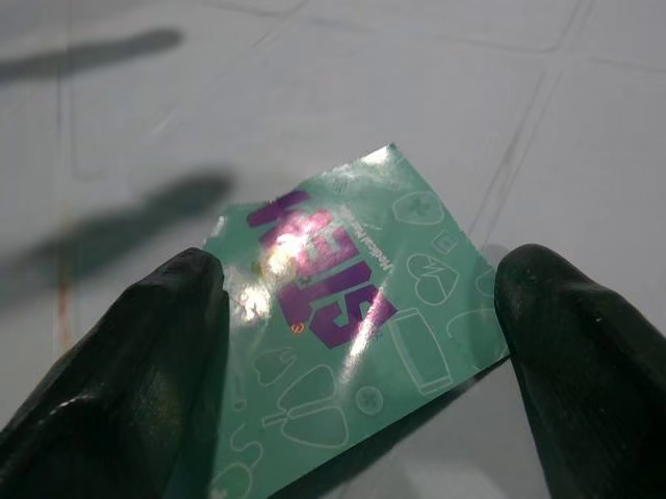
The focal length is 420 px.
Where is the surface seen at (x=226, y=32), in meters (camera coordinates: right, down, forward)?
(-0.043, -0.085, 0.170)

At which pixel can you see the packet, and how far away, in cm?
(344, 311), 9.7 cm

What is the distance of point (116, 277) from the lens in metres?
0.109

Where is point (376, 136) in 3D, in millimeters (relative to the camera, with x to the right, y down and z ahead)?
(14, -34, 135)

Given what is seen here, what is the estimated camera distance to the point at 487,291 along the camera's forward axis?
10.0cm

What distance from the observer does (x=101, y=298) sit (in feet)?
0.344

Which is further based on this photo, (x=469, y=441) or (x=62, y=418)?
(x=469, y=441)

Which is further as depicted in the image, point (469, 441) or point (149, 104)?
point (149, 104)

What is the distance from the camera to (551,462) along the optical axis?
79 millimetres

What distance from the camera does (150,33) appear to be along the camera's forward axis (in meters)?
0.172

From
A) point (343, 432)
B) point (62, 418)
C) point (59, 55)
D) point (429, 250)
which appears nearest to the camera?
point (62, 418)

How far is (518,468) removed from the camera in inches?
3.11

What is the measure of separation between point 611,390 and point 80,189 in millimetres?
139

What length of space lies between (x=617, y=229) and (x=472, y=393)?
6.1 cm

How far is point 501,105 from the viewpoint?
0.140 m

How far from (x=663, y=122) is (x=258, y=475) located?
152 millimetres

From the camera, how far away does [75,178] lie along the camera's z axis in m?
0.129

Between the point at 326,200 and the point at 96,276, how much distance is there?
0.209ft
